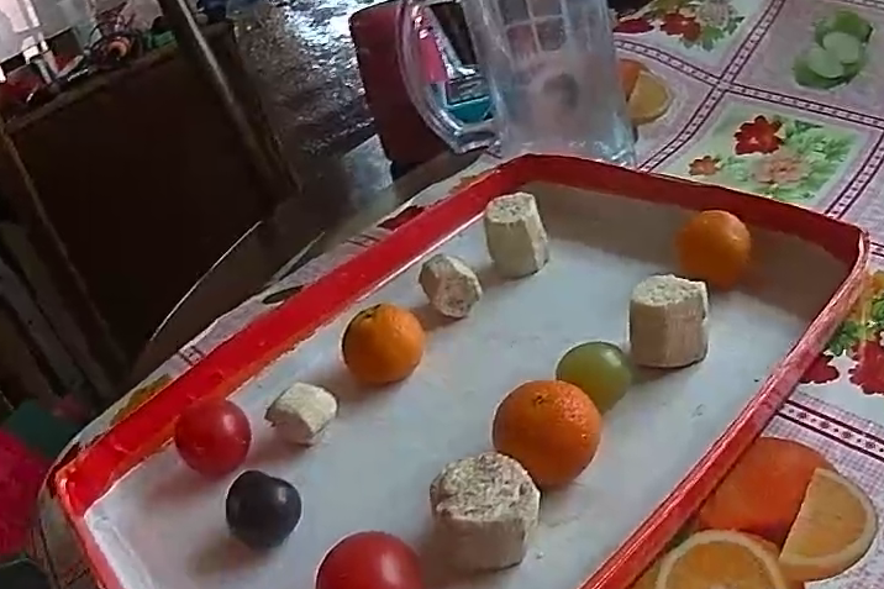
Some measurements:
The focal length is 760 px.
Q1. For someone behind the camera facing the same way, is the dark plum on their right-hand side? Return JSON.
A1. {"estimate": "no"}

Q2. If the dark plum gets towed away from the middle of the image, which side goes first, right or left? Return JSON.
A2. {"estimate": "left"}

